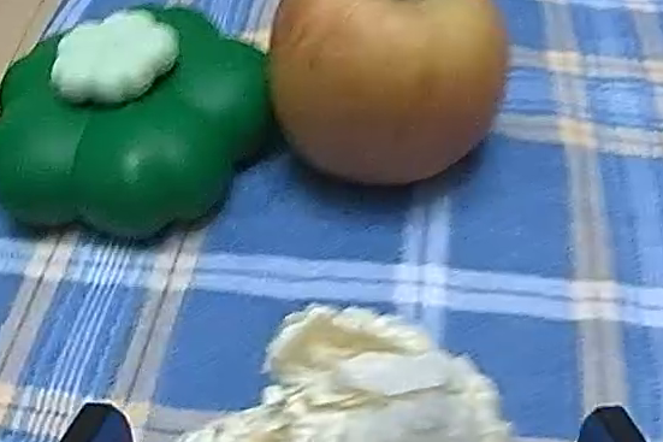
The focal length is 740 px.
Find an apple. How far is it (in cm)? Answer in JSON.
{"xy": [388, 41], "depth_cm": 17.9}
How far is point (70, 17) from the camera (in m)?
0.286
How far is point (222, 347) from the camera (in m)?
0.180
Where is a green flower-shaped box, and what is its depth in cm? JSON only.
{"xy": [141, 166], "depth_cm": 19.1}
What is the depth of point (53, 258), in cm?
19.8
